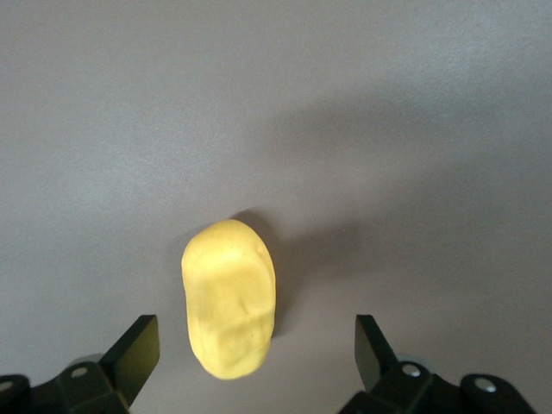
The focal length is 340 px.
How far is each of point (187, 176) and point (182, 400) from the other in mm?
159

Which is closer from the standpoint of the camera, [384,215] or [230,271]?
[230,271]

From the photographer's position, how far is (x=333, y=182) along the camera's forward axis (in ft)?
0.673

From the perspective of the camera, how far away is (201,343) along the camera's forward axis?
0.593 ft

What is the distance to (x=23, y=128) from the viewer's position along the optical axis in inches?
8.23

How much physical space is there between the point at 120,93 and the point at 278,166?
0.106m

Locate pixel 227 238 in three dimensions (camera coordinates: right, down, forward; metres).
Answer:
(-0.028, 0.015, 0.182)

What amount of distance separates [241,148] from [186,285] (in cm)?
8.6

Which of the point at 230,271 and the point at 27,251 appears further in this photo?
the point at 27,251

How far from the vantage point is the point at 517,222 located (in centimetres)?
20.2

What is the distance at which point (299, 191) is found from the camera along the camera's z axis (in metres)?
0.207

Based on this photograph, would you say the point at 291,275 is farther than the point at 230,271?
Yes

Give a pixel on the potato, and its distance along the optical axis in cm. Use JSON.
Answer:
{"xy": [229, 297], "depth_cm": 17.6}

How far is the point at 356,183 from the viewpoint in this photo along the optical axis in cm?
20.4

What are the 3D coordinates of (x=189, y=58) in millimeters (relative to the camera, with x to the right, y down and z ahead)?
(-53, -91, 198)

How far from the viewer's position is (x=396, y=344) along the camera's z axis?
0.722 feet

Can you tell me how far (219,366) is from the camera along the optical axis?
181 millimetres

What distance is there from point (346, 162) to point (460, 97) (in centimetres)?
7.5
